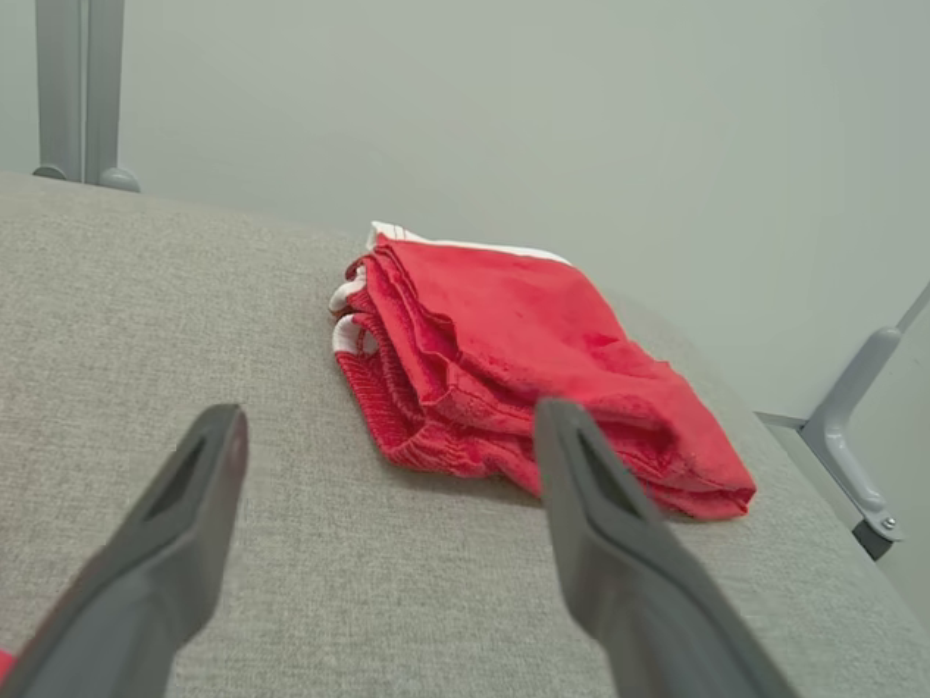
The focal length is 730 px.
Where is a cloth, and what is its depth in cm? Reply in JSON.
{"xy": [478, 329], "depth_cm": 26.4}
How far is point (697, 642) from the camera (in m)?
0.068
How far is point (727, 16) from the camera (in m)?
0.693
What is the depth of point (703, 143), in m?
0.766
